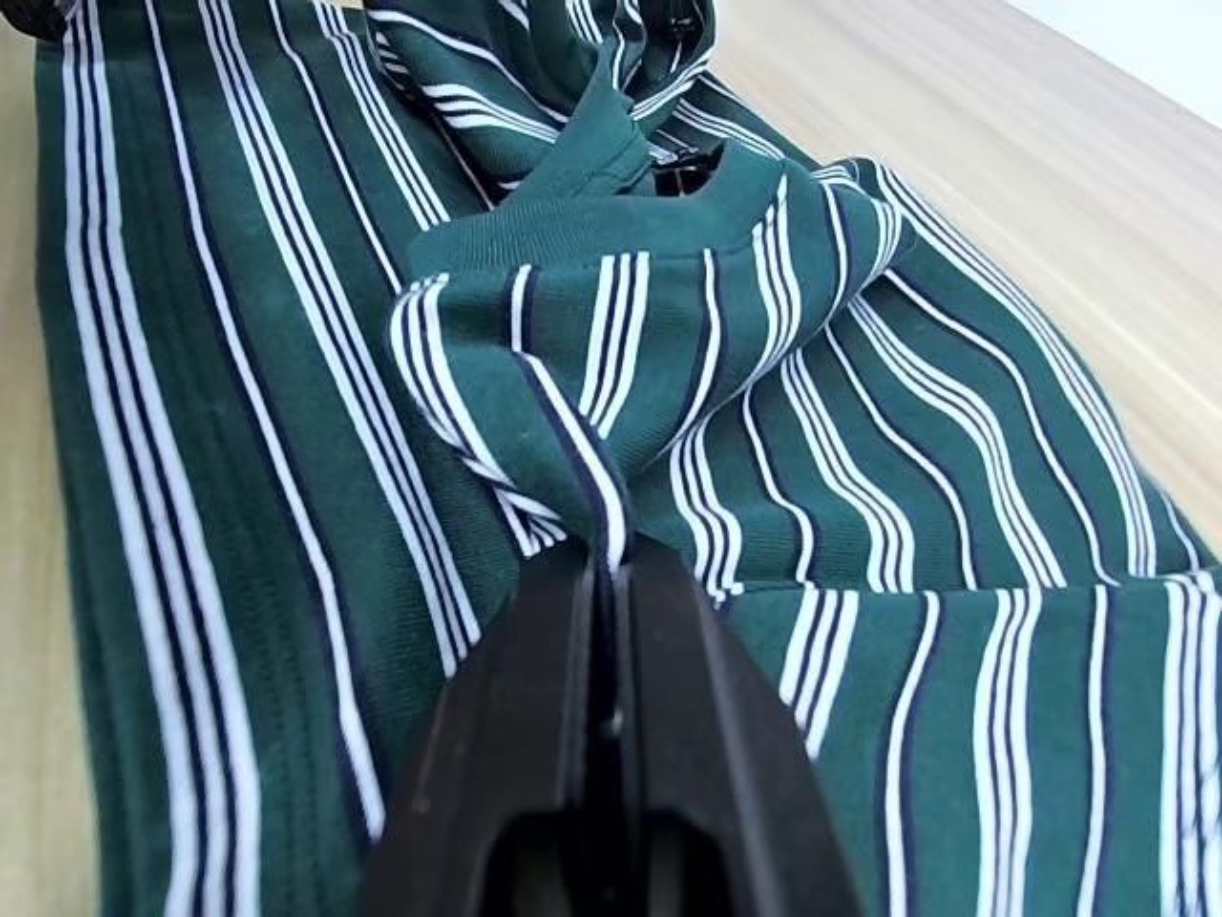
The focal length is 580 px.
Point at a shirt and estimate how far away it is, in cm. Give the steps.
Pixel: (298, 211)
Endpoints: (62, 457), (1133, 457)
Apparent span = 1133 - 62 = 1071 px
Real span: about 27.1 cm
Depth = focal length * real span / apparent span = 580 * 27.1 / 1071 = 14.7 cm
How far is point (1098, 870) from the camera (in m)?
0.10
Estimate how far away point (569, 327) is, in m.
0.12
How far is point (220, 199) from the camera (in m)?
0.16
